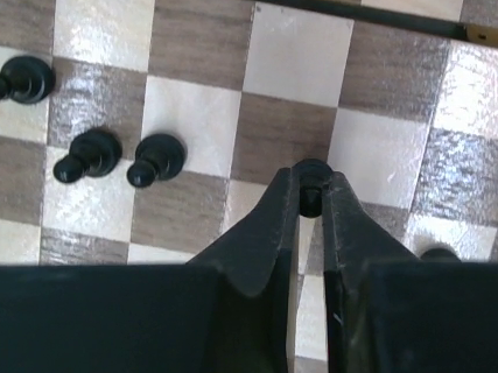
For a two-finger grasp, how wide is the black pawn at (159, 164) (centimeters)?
1.4 centimeters
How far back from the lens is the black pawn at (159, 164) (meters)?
0.151 meters
